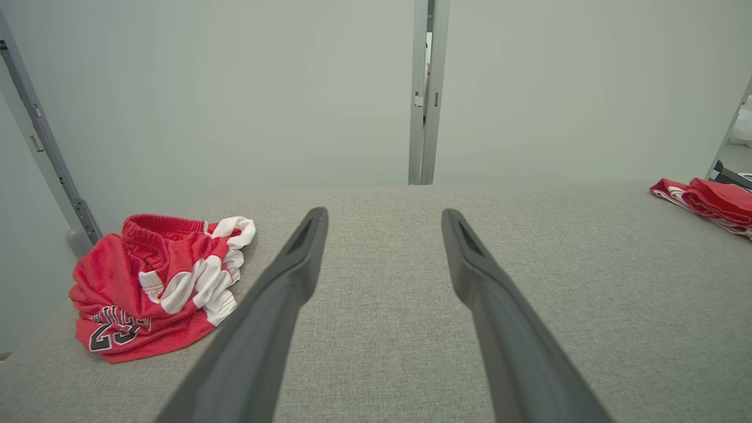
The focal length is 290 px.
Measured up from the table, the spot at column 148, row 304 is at 0.032 m.
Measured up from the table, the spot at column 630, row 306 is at 0.000 m.
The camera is 0.225 m above the table.
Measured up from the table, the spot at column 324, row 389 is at 0.000 m.
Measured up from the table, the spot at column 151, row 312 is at 0.033 m.
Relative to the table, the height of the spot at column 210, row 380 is 0.173 m.
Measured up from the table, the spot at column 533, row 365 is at 0.169 m.
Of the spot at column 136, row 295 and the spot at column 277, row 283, the spot at column 277, row 283 is higher.
